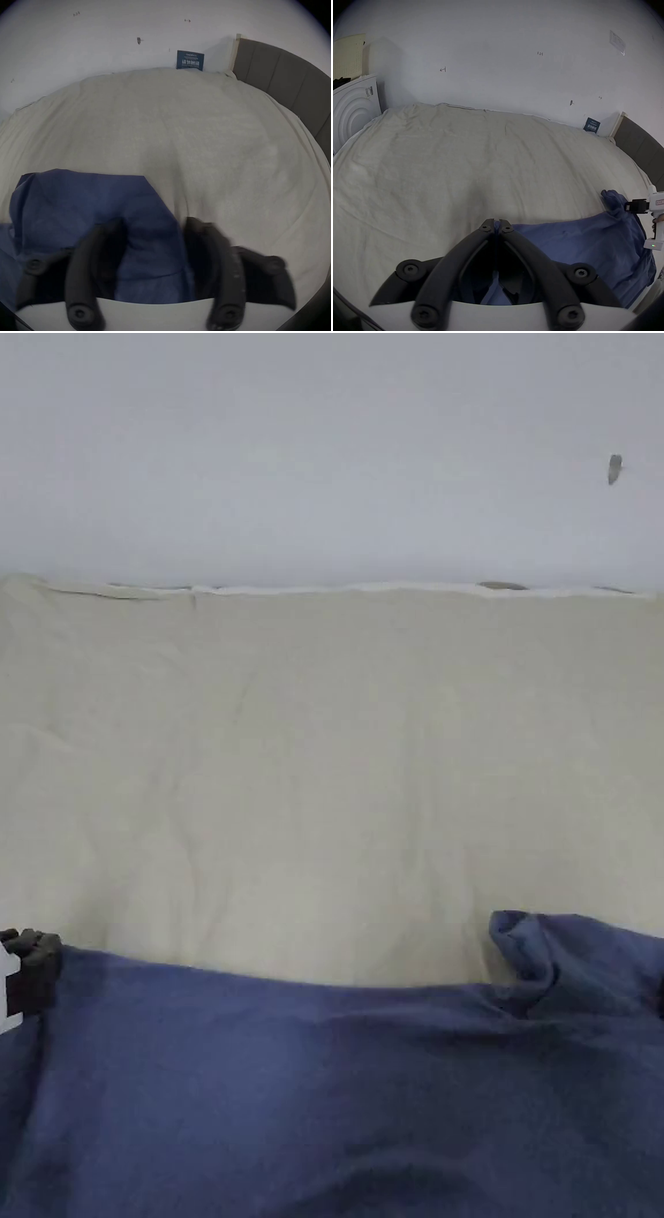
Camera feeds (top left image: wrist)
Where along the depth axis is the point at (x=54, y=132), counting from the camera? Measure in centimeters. 16.5 centimeters
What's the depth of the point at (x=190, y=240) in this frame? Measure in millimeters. 90 millimeters
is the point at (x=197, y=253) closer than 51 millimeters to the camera no
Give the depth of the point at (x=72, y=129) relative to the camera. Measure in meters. 0.169 meters
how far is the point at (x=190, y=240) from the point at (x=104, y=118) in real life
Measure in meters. 0.217 meters
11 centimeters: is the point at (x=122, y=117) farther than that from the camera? yes
